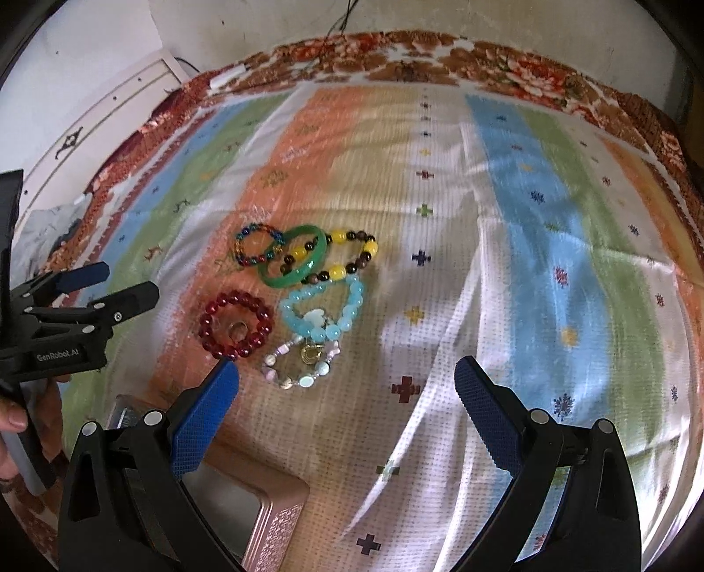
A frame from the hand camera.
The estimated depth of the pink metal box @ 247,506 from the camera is 9.0cm.
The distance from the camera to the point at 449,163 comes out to 29.3cm.
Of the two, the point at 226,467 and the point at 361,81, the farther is the point at 361,81.
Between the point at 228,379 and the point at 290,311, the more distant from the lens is the point at 290,311.
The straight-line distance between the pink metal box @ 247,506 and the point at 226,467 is 2.9cm.
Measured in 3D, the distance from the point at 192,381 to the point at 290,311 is 11.0cm.
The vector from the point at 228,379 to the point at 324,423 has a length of 10.1cm.
